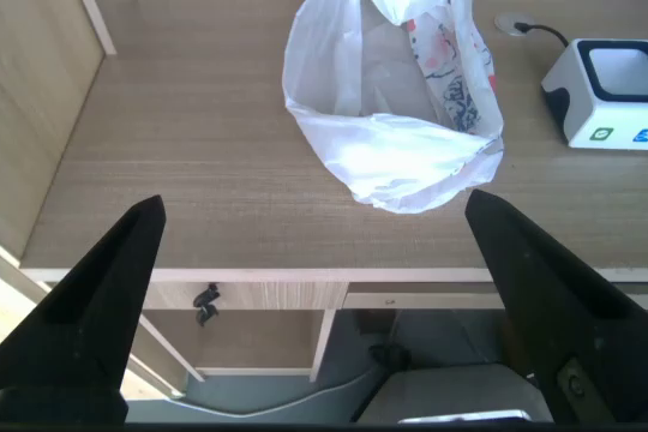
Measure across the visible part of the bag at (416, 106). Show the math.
Real span ≈ 21.0 cm
Edge pixels: (287, 106), (497, 106)
Apparent span = 497 - 287 = 210 px
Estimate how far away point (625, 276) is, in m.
0.368
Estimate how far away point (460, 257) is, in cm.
36.6
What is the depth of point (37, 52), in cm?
38.9
